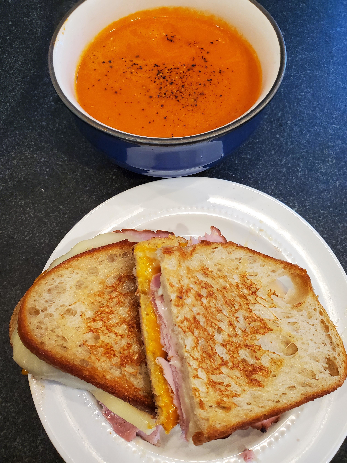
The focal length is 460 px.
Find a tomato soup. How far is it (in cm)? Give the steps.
Position in the image: (167, 74)
Edges: (76, 79), (260, 70)
Size in the image = √((260 − 76)² + (79 − 70)²) = 184 px
Real size ≈ 11.7 cm
Distance = focal length × real size ÷ size in the image = 460 × 11.7 ÷ 184 = 29.2 cm
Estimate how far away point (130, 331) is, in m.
0.298
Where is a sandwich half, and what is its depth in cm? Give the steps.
Position in the image: (90, 329)
Edges: (72, 248), (126, 439)
Size in the image = √((126 − 72)² + (439 − 248)²) = 198 px
Real size ≈ 12.7 cm
Distance = focal length × real size ÷ size in the image = 460 × 12.7 ÷ 198 = 29.5 cm
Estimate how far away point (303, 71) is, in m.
0.391
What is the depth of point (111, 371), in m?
0.293
